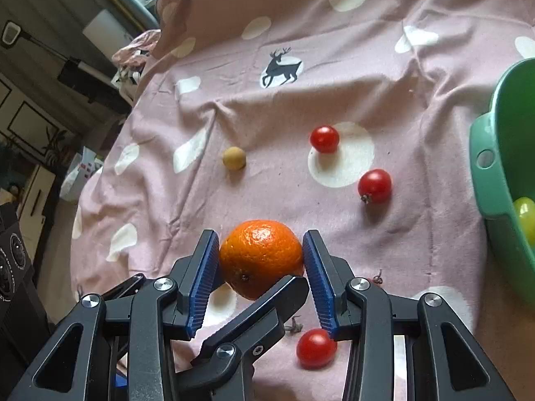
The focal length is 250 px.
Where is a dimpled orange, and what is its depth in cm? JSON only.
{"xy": [261, 255], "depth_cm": 10.6}
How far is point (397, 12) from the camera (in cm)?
28.9
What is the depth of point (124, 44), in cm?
94.5
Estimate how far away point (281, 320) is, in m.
0.09
